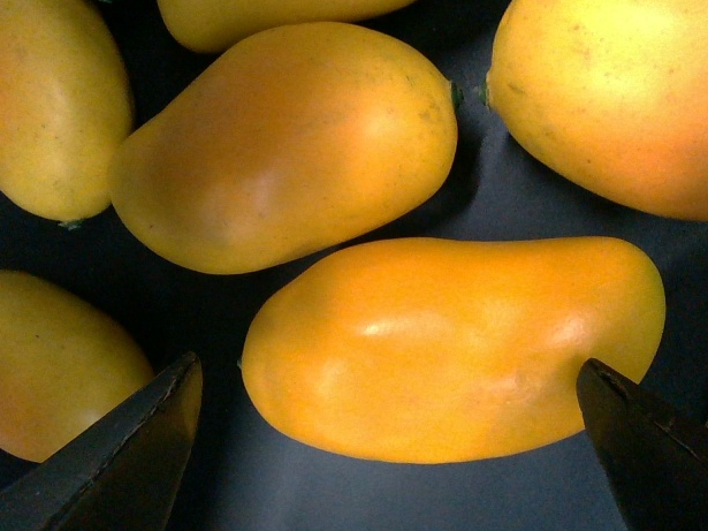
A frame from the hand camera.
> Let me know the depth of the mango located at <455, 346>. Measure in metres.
0.105 metres
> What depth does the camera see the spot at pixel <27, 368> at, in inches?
6.5 inches
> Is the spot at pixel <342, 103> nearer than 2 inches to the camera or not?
No
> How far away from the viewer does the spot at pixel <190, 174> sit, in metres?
0.124 metres
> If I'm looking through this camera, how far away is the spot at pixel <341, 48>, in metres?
0.111 metres
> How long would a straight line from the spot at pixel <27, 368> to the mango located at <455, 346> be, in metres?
0.155 metres
